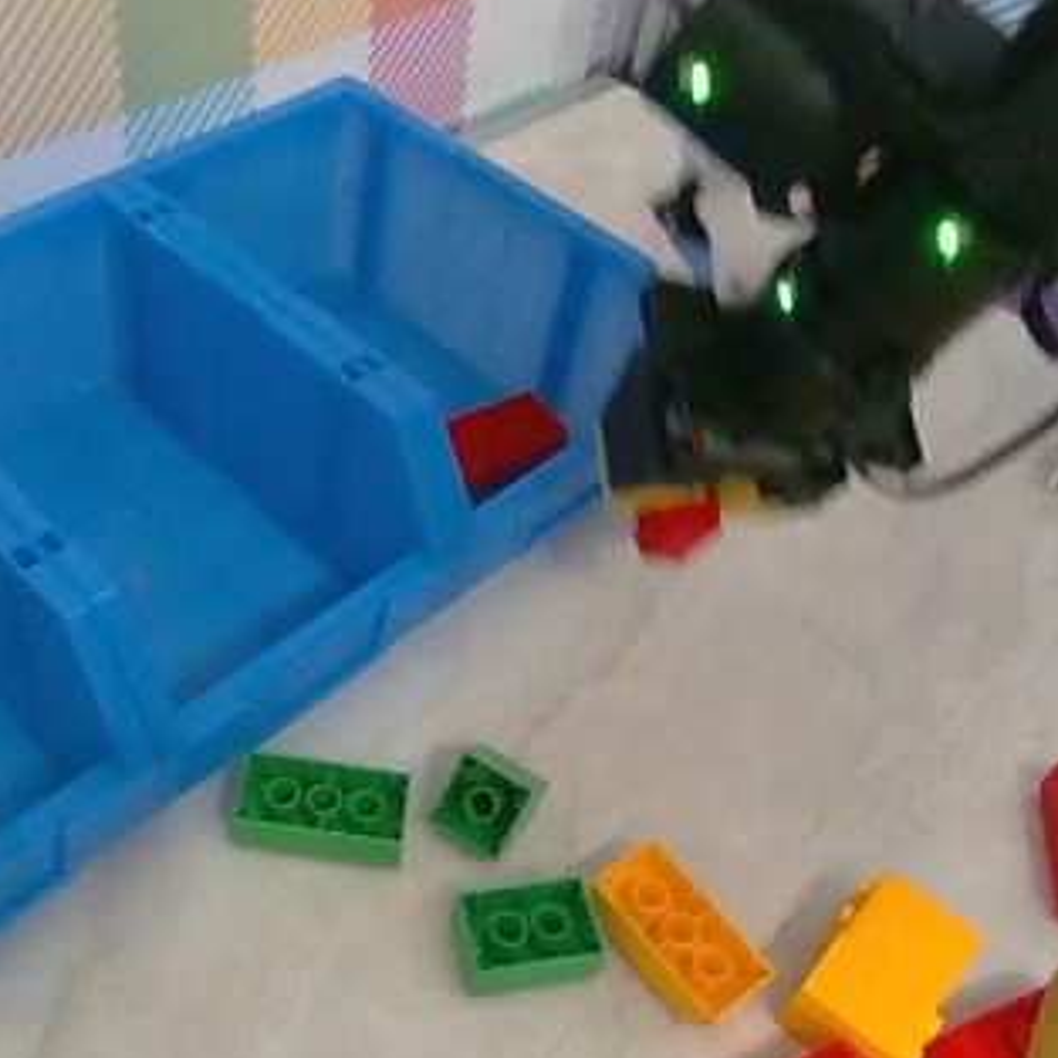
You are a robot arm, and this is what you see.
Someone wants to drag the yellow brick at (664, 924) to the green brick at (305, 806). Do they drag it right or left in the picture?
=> left
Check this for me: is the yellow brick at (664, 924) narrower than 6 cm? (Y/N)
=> Y
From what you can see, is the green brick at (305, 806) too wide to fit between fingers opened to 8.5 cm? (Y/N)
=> N
